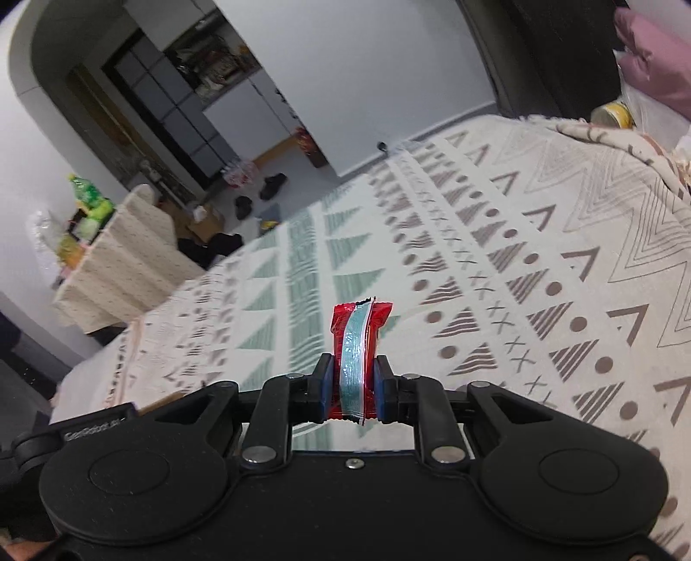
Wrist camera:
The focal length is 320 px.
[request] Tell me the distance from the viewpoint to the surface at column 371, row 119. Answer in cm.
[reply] approx. 135.7 centimetres
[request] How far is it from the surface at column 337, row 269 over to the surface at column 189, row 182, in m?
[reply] approx. 3.255 metres
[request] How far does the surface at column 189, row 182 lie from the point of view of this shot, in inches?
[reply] approx. 118.3 inches
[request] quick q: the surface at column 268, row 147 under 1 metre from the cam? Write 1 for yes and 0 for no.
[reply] 0
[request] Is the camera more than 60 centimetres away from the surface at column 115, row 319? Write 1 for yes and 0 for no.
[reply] 1
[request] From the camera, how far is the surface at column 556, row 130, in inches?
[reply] approx. 14.5 inches
